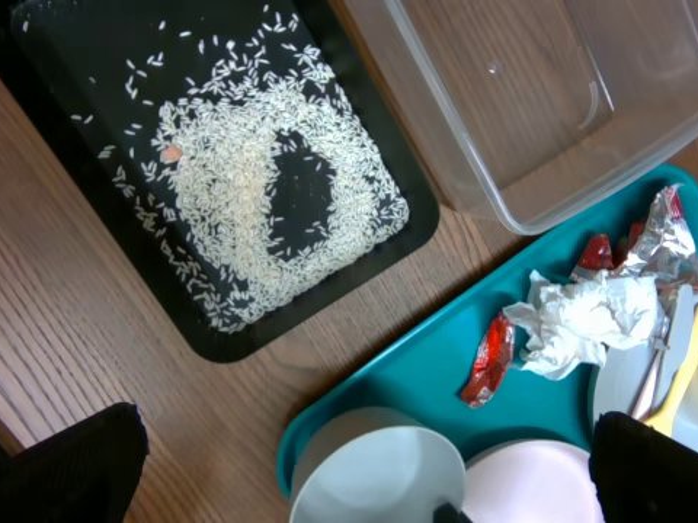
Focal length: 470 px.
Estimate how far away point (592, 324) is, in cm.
34.8
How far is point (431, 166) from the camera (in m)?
0.358
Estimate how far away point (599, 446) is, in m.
0.094
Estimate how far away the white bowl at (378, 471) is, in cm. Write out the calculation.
Actual span ≈ 11.7 cm
Edges: (297, 464), (463, 464)
Span in pixels = 463 − 297 = 166 px
Distance = focal length × actual span ÷ span in pixels = 470 × 11.7 ÷ 166 = 33.1 cm
